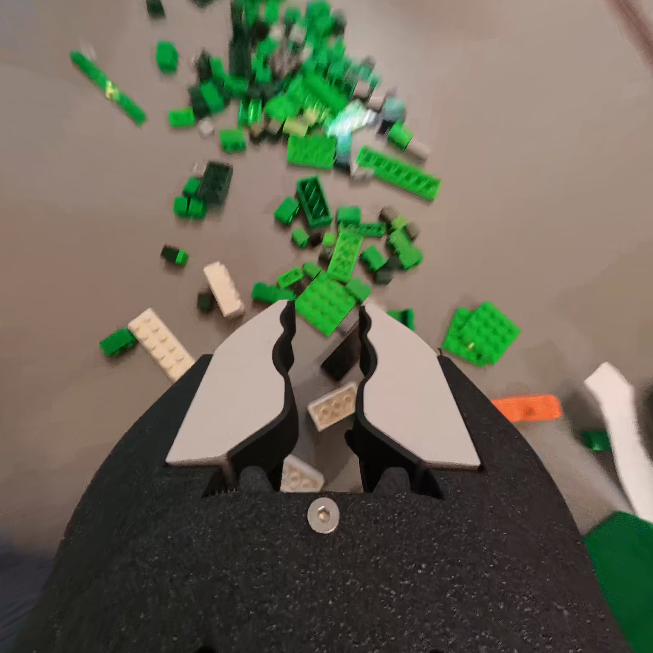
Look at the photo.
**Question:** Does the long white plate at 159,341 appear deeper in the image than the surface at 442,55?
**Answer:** no

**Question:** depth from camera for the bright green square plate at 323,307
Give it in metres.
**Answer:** 0.18 m

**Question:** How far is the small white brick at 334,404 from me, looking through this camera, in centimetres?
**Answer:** 17 cm

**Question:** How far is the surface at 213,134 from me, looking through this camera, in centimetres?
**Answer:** 19 cm

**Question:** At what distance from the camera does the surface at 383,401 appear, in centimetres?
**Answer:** 8 cm

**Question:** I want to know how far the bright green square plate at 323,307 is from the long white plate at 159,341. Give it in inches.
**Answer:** 4 in

